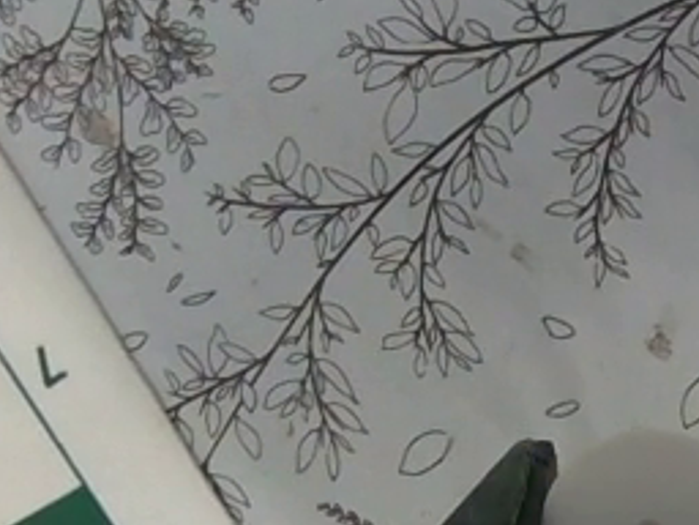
Q: From the camera, how far is pixel x=555, y=354? Round it.
A: From where the picture was taken, pixel x=555, y=354 is about 18cm away.
Q: Please report the distance between the lens and pixel x=569, y=523. Round it.
A: The depth of pixel x=569, y=523 is 12cm.
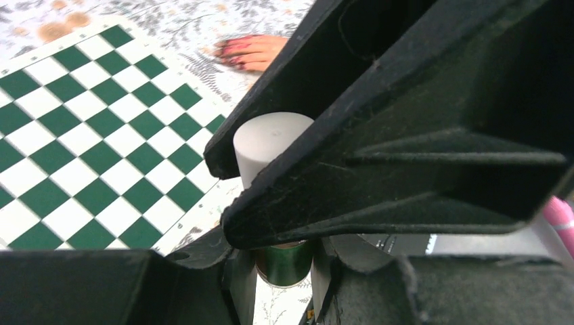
Q: From the camera, how far is pixel x=151, y=69? Round it.
A: From where the picture was taken, pixel x=151, y=69 is about 45cm away.
Q: Please report the distance between the lens and pixel x=176, y=47. Round it.
A: The depth of pixel x=176, y=47 is 48cm.
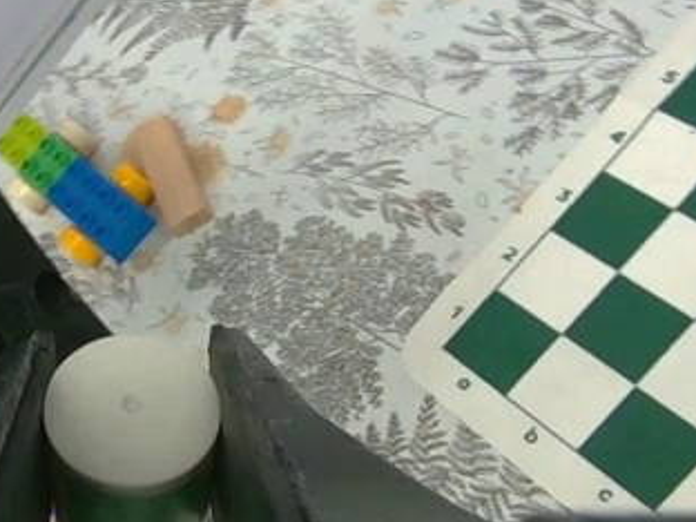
Q: From the camera, how far is pixel x=395, y=447? Round it.
A: From where the picture was taken, pixel x=395, y=447 is about 46cm away.
Q: Please report the distance between the lens and pixel x=39, y=177. Round it.
A: The depth of pixel x=39, y=177 is 54cm.
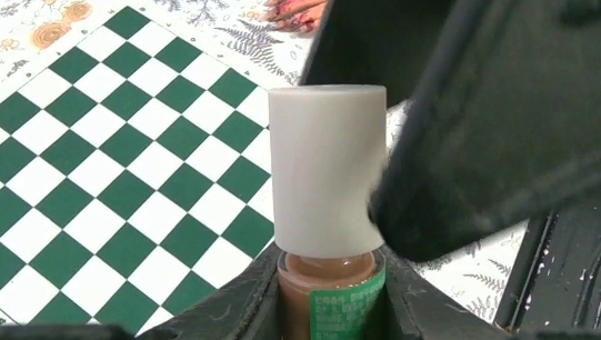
Q: From the camera, how far is pixel x=451, y=321? Round it.
A: From where the picture was taken, pixel x=451, y=321 is about 8cm away.
Q: Please report the distance between the lens and pixel x=411, y=87. Round it.
A: The depth of pixel x=411, y=87 is 12cm.
